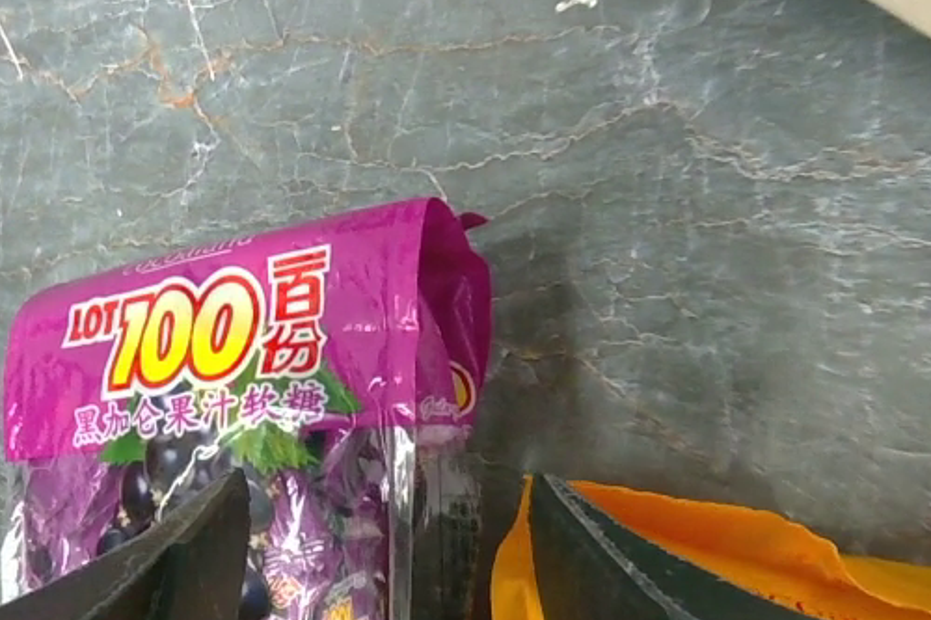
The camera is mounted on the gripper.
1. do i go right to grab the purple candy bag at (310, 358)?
No
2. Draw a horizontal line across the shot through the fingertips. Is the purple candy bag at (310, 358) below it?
No.
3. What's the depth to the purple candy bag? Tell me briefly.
Close to 0.156m.
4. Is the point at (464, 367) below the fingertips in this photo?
No.
